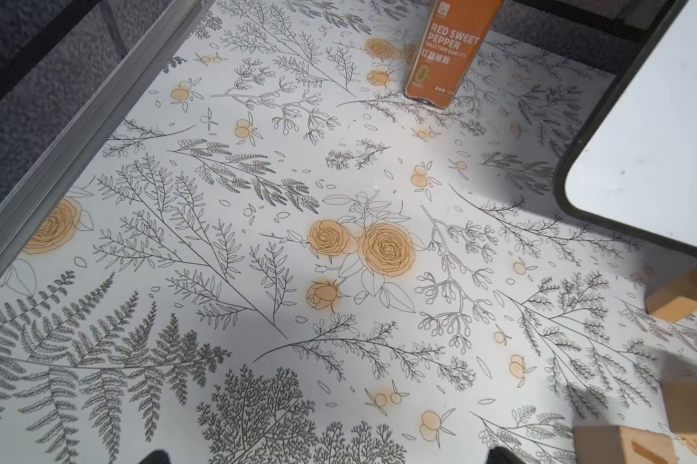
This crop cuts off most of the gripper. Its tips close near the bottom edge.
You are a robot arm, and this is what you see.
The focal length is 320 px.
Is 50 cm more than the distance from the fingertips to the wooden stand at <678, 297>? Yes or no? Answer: Yes.
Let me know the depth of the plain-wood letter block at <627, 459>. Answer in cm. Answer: Roughly 15.9 cm.
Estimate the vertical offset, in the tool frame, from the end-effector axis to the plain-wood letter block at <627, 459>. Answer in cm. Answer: 5.8 cm down.
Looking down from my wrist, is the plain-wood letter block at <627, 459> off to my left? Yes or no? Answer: No.
